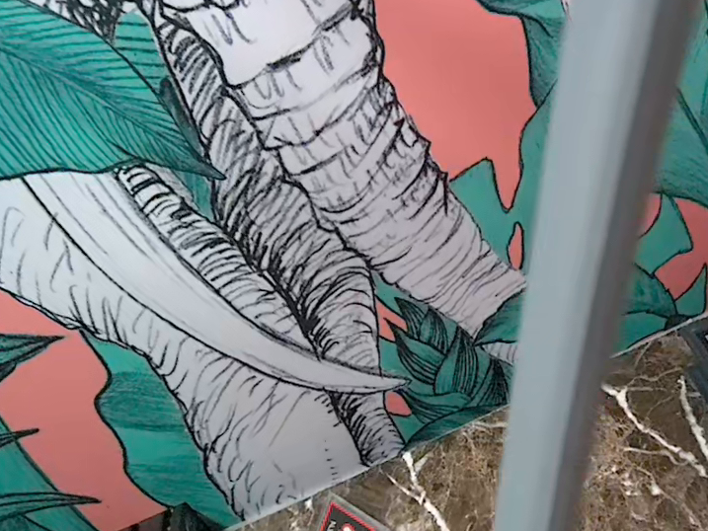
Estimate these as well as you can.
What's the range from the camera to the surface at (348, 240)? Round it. 0.50 m, roughly.
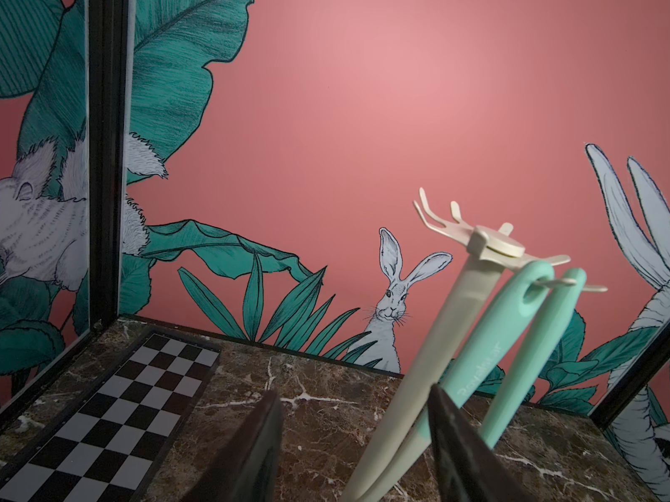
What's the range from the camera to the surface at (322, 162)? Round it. 0.48 m, roughly.
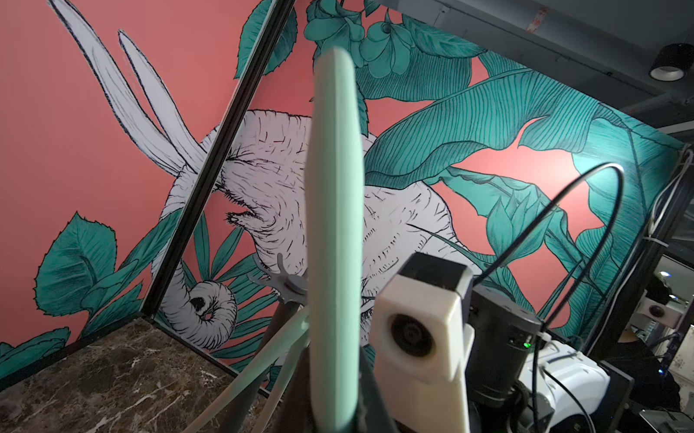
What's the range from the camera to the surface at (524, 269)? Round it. 0.74 m, roughly.
